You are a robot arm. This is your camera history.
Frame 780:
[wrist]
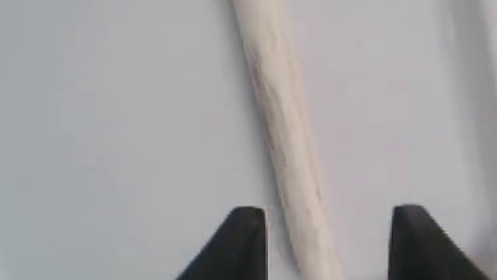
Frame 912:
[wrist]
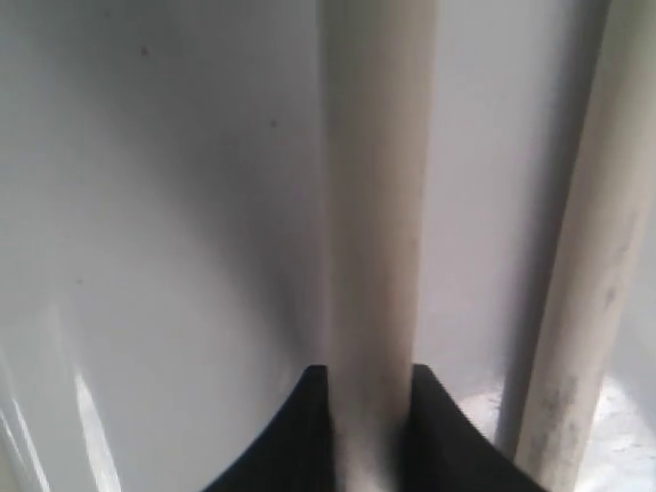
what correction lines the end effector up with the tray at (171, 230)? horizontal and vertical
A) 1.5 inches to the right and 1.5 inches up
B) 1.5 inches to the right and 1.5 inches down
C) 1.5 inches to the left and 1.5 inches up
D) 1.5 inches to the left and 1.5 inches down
C
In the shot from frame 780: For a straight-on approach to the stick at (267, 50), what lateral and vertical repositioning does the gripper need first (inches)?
0.7 inches to the left and 0.4 inches up
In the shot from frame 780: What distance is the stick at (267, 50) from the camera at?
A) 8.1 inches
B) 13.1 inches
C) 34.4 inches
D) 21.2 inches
A
